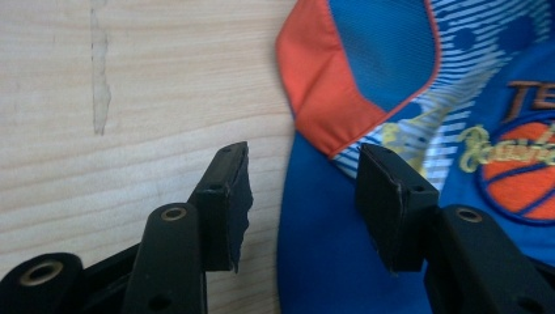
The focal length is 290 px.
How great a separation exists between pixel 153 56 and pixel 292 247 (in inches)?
5.27

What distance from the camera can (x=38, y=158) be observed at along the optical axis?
135mm

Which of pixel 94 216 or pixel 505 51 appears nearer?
pixel 94 216

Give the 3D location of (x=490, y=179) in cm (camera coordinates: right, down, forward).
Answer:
(11.2, 1.2, 14.9)

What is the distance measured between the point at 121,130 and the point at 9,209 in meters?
0.057

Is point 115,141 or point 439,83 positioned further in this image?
point 439,83

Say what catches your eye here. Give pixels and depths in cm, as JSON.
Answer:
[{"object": "cap", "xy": [394, 79], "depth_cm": 16.7}]

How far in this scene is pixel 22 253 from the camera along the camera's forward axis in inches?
4.65

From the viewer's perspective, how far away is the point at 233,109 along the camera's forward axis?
0.512 feet

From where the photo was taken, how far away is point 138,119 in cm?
14.8

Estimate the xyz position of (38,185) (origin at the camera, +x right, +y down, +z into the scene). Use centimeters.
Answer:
(-11.0, 1.3, 13.0)

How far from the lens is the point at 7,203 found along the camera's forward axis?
0.125 metres

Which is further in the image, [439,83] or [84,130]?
[439,83]

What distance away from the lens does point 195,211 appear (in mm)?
71

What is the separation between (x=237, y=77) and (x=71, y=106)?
0.089 metres

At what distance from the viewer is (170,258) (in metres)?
0.057

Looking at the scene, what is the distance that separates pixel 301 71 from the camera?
0.162 meters

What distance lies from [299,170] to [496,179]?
10.5 centimetres
